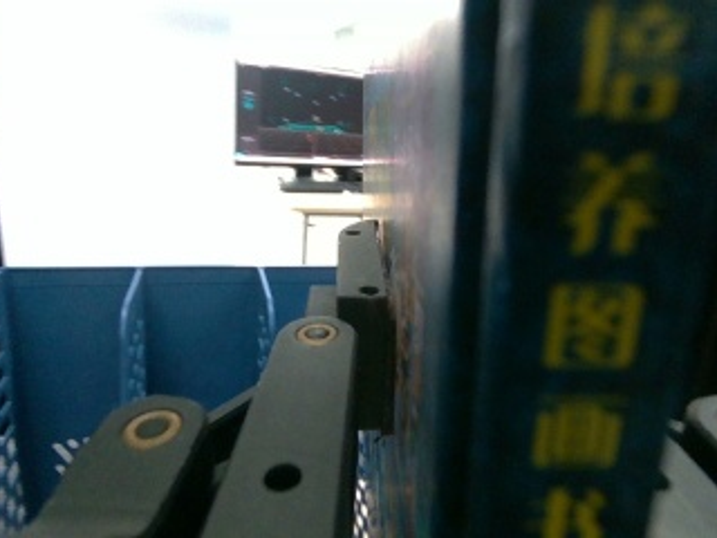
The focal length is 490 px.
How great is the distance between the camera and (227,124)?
63.41 inches

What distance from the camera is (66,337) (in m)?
0.342

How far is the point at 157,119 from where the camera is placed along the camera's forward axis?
4.886 ft

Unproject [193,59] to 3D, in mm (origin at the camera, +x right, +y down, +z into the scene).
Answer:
(-502, -641, 1492)

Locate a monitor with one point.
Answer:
(299,110)

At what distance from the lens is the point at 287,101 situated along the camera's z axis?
1.726m

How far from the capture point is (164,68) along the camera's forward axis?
4.772ft

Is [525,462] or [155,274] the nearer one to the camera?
[525,462]

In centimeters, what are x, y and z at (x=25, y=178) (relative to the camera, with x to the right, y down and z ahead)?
(-89.4, -24.4, 132.0)

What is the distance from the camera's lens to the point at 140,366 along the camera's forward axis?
1.072 ft

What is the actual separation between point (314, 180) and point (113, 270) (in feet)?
5.253

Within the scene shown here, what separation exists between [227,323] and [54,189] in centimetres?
129.0

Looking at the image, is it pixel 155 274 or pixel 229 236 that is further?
pixel 229 236

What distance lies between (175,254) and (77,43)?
0.670 meters

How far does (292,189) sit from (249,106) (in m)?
0.319

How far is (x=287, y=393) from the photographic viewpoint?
0.070 metres

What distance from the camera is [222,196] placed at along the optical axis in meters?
1.683

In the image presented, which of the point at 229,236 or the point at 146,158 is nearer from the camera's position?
the point at 146,158
